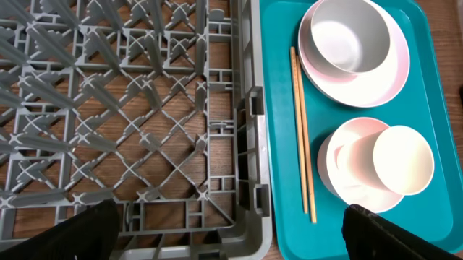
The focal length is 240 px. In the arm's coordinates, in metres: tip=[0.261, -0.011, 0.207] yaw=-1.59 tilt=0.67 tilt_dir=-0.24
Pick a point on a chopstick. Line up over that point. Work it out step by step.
Chopstick: pixel (298, 61)
Going straight down, the gripper lands at: (203, 188)
Offset right in the image ≈ 0.135 m
Offset up in the image ≈ 0.185 m
Image right, in the arm's axes = (cos(yaw), sin(yaw)) = (cos(-1.59), sin(-1.59)) = (-0.019, -1.000)
Image up, in the arm's axes = (-sin(yaw), cos(yaw)) = (1.000, -0.019)
Move = offset right × image right + offset up × image up = 0.135 × (-0.019, -1.000) + 0.185 × (1.000, -0.019) = (0.182, -0.139) m
Target = tip + move = (0.261, -0.011) + (0.182, -0.139) = (0.443, -0.150) m
Length of the move = √(0.182² + (-0.139)²) = 0.229 m
Lined up before moving (within 0.02 m)? 0.229 ≥ 0.02, so no
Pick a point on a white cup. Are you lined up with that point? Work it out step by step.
White cup: pixel (386, 159)
Going straight down, the gripper lands at: (203, 188)
Offset right in the image ≈ 0.193 m
Offset up in the image ≈ 0.034 m
Image right, in the arm's axes = (cos(yaw), sin(yaw)) = (cos(-1.59), sin(-1.59)) = (-0.019, -1.000)
Image up, in the arm's axes = (-sin(yaw), cos(yaw)) = (1.000, -0.019)
Move = offset right × image right + offset up × image up = 0.193 × (-0.019, -1.000) + 0.034 × (1.000, -0.019) = (0.030, -0.194) m
Target = tip + move = (0.261, -0.011) + (0.030, -0.194) = (0.291, -0.205) m
Length of the move = √(0.030² + (-0.194)²) = 0.196 m
Lined up (within 0.02 m)? 0.196 ≥ 0.02, so no
